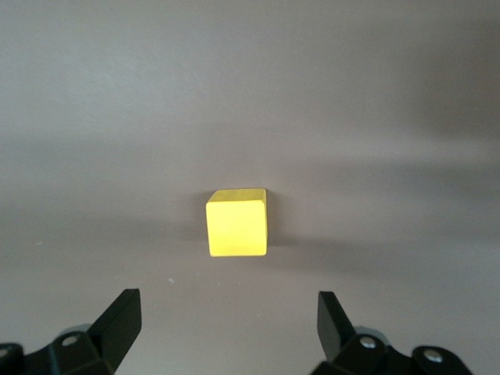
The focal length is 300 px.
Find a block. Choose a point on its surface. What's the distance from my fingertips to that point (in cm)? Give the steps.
Where the fingertips would meet: at (232, 298), depth ≈ 16.4 cm
Block: at (237, 222), depth ≈ 25.6 cm
Forward = object depth - fingertip depth = 25.6 - 16.4 = 9.2 cm
Right of the fingertips ≈ -0.2 cm
Down from the fingertips ≈ -3.1 cm
Total distance = √(forward² + right² + down²) = √(9.2² + (-0.2)² + (-3.1)²) = 9.7 cm
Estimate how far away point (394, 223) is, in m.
0.30
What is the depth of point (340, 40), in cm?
26.5
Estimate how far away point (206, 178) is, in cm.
30.0
